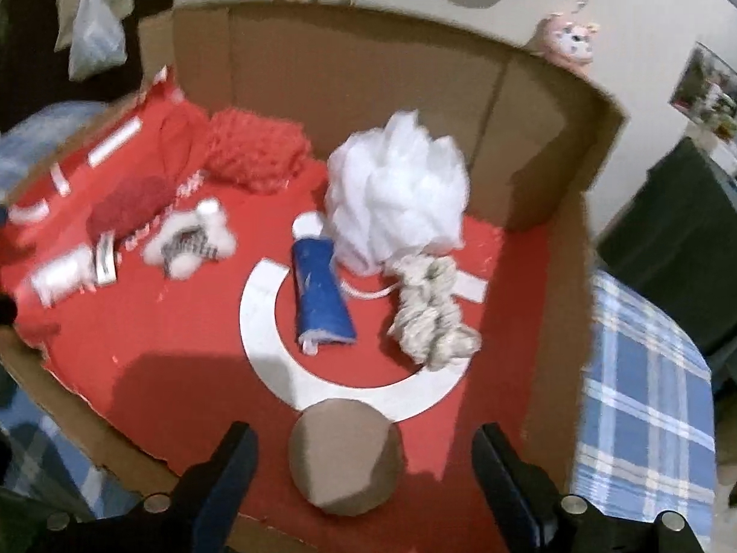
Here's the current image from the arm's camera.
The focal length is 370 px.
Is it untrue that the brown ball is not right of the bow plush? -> yes
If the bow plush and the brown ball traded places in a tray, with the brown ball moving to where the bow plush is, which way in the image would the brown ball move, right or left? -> left
